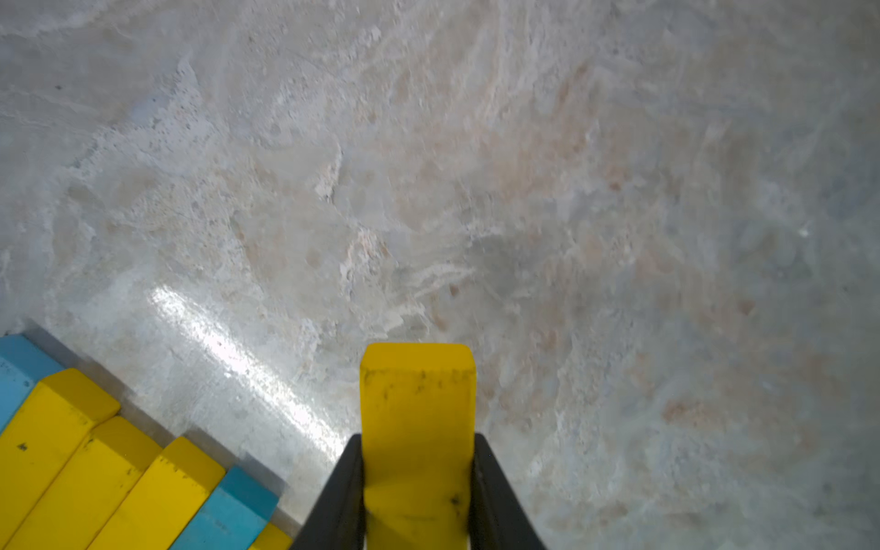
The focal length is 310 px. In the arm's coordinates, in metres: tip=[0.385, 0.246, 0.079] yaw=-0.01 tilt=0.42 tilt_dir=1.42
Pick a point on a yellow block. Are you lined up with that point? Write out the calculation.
Yellow block: at (418, 390)
Where the gripper would land: (423, 451)
Gap right in the picture ≈ -0.003 m
Gap up in the picture ≈ 0.024 m
Picture right, in the arm's axes = (cos(yaw), sin(yaw)) = (cos(-0.01), sin(-0.01)) = (1.000, -0.010)
Picture up, in the arm's axes = (-sin(yaw), cos(yaw)) = (0.010, 1.000)
Move = gap right × picture right + gap up × picture up = -0.003 × (1.000, -0.010) + 0.024 × (0.010, 1.000) = (-0.003, 0.024) m
New position = tip + move = (0.385, 0.246) + (-0.003, 0.024) = (0.382, 0.270) m
Length of the move = √((-0.003)² + 0.024²) = 0.024 m
Lined up (within 0.02 m)? 0.024 ≥ 0.02, so no
